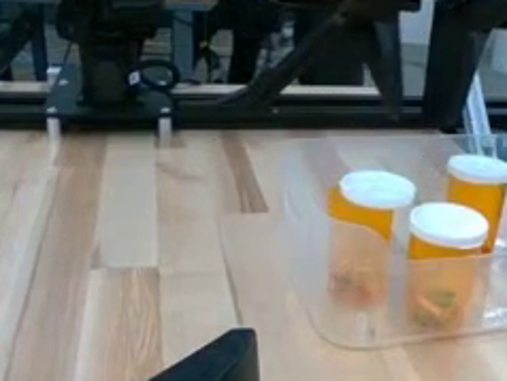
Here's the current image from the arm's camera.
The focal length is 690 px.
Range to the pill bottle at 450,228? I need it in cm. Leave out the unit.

39.5

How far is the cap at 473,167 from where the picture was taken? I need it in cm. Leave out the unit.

43.8

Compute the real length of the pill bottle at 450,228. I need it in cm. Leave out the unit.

7.4

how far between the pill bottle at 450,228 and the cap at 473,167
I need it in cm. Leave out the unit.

6.2

